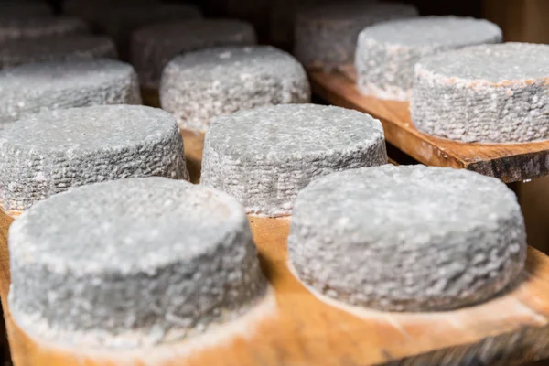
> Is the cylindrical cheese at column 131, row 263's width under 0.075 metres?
no
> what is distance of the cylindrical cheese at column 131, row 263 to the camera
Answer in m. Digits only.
0.479
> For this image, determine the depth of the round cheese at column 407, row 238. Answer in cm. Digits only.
48.8
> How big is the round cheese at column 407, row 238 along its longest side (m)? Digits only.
0.102
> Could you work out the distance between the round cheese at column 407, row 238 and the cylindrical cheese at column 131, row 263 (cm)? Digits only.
11.6
